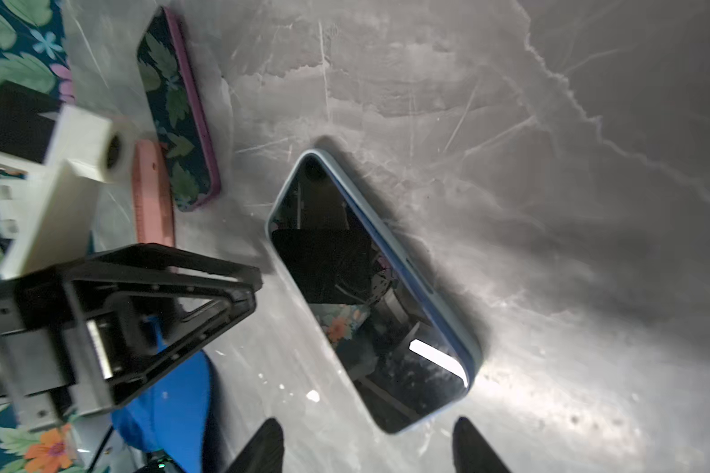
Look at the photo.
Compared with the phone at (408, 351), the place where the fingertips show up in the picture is lower.
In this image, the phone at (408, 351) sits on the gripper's right.
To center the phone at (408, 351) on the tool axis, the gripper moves 1.0 inches to the right and 0.8 inches down.
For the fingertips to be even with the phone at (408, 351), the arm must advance 2.2 inches.
